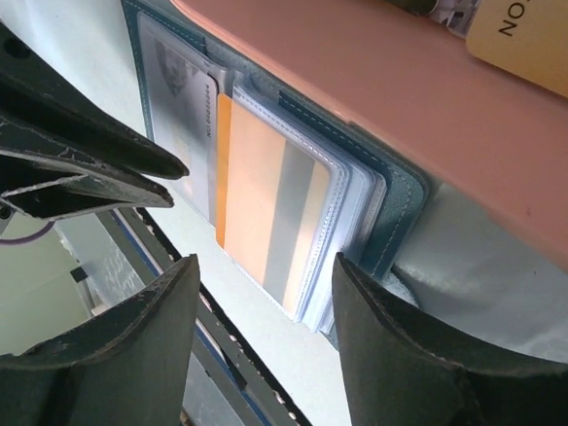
Question: camera to the pink tray near (437,120) distance pls
(A) 0.03 metres (B) 0.07 metres (C) 0.02 metres
Answer: B

Question: What's the z-distance of the orange card near (271,193) from the camera?
(A) 0.16 metres (B) 0.04 metres (C) 0.07 metres (D) 0.10 metres
Answer: A

Question: Please tell me the depth of pixel (98,231) as seen from the camera.
(A) 0.51 metres (B) 0.89 metres (C) 1.54 metres
Answer: A

Question: Between pixel (477,406) and pixel (555,336), what's closest to the camera?
(A) pixel (555,336) (B) pixel (477,406)
Answer: B

Question: need distance the pink tray near (437,120) to the orange card near (271,193)
(A) 0.13 metres (B) 0.05 metres (C) 0.07 metres (D) 0.09 metres
Answer: D

Question: Which sits further from the lens, pixel (311,145) or pixel (456,53)?
(A) pixel (311,145) (B) pixel (456,53)
Answer: A

Question: How far from the camera would you say pixel (226,247) is?
(A) 0.11 metres (B) 0.21 metres
Answer: B

Question: Need depth of pixel (382,279) from the camera.
(A) 0.07 metres (B) 0.14 metres
Answer: B

